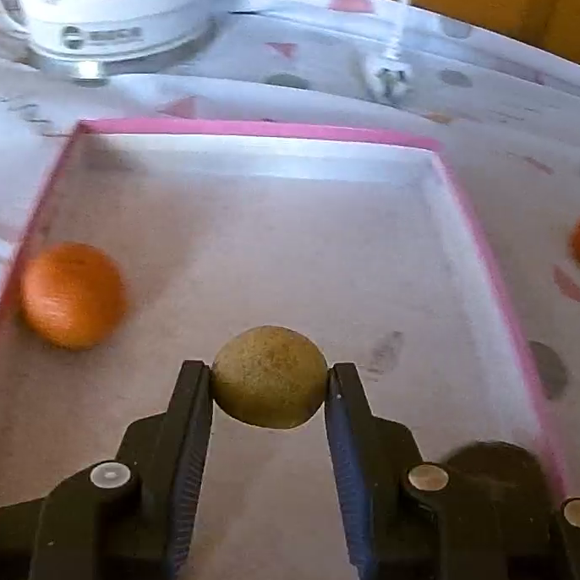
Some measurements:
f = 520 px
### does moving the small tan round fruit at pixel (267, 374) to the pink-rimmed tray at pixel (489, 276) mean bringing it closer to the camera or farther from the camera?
farther

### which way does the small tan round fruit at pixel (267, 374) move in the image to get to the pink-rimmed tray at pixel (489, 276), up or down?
up

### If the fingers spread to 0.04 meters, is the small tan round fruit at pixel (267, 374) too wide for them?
no

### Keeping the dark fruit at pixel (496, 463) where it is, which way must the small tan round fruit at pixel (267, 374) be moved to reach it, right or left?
right

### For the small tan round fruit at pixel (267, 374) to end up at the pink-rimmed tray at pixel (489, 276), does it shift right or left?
right

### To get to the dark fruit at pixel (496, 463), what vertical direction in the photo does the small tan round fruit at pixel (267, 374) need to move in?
down

